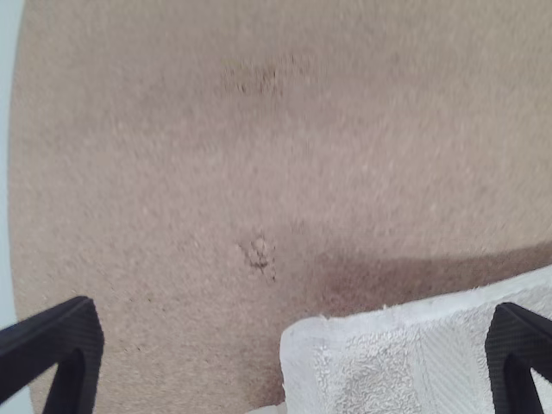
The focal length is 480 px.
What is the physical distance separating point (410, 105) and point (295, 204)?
0.07m

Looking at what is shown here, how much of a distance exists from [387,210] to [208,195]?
0.07m

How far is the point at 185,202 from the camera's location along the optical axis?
19.3 cm

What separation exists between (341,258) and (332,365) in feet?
0.14

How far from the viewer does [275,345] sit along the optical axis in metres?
0.19

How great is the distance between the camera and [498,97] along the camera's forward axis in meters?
0.20

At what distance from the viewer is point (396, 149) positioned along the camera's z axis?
0.20 m

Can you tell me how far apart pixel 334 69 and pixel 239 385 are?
141 mm

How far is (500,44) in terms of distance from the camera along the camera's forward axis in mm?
209

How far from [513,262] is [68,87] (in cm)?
22.5

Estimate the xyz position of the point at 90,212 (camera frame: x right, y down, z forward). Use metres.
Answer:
(-0.091, -0.001, 0.191)

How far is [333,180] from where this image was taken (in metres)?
0.20

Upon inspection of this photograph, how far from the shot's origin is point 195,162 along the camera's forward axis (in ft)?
0.64

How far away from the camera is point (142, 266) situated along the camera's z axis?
0.19 m

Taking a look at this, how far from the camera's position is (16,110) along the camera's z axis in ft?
0.64

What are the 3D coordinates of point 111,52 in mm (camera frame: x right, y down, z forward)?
(-89, -78, 200)

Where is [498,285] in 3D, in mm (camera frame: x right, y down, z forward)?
(90, 31, 194)

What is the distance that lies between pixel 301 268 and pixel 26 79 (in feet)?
0.56
